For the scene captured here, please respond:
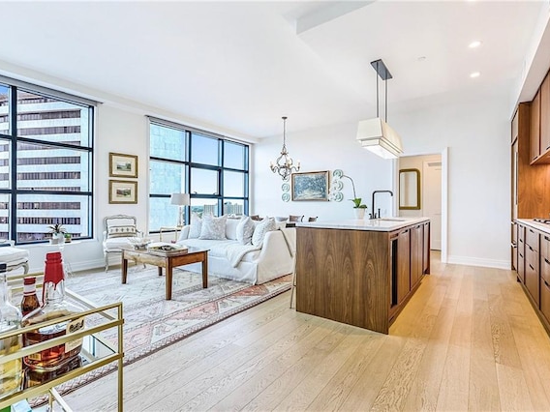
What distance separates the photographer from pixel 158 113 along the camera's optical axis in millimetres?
5864

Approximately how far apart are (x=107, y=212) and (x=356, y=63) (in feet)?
15.1

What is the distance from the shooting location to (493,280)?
13.6 ft

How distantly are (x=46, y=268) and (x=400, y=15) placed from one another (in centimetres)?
310

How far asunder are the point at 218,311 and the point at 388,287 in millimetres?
1598

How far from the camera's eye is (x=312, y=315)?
287cm

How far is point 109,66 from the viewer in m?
4.04

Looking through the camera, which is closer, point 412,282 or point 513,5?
point 513,5

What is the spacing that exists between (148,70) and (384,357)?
4.34 m

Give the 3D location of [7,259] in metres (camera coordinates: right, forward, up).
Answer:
(-3.04, 3.43, -0.61)

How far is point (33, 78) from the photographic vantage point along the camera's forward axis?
4.18 metres

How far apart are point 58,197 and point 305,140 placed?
526 centimetres

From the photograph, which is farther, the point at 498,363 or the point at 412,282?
the point at 412,282

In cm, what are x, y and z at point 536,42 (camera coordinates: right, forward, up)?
(234, 271, 147)

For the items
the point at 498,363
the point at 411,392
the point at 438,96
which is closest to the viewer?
the point at 411,392

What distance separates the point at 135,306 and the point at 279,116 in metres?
4.66

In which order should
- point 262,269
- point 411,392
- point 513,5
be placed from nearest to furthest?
point 411,392 < point 513,5 < point 262,269

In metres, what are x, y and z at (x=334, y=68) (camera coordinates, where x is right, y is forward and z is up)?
(0.73, 3.73, 1.70)

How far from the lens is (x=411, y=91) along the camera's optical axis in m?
4.50

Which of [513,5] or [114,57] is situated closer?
[513,5]

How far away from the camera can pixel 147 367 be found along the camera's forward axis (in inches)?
77.2

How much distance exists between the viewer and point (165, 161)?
6321 mm

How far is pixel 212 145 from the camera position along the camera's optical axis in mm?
7464
